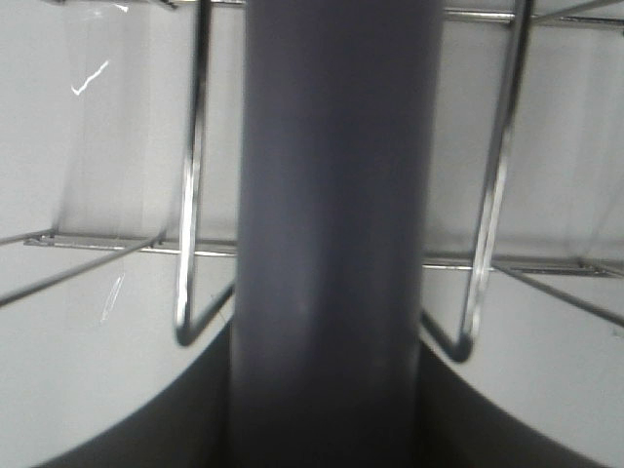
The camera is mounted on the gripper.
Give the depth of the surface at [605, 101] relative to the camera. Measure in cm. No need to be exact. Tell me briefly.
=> Around 17 cm.
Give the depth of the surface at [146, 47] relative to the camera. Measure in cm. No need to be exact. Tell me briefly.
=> Around 17 cm.
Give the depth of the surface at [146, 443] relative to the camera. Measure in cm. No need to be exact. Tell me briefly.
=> Around 6 cm.
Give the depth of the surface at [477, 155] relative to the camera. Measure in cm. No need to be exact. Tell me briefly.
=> Around 17 cm.
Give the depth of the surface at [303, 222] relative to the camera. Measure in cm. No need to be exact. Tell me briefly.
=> Around 8 cm.
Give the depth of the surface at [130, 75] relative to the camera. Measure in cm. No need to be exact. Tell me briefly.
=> Around 17 cm.
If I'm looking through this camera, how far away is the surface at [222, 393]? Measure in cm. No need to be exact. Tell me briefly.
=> Approximately 8 cm.
